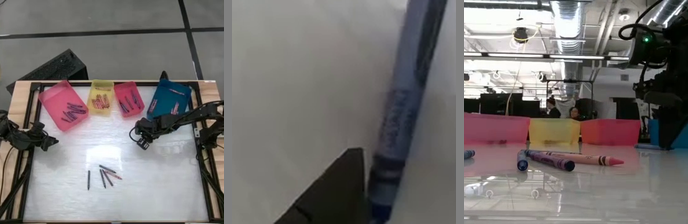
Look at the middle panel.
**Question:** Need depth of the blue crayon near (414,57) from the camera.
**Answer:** about 10.6 cm

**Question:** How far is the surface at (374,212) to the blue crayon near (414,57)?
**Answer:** about 3.9 cm

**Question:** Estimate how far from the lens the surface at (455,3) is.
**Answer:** about 10.4 cm

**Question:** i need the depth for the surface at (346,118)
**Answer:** about 10.8 cm

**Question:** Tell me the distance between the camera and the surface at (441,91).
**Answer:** about 10.6 cm

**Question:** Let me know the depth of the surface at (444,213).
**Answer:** about 10.8 cm

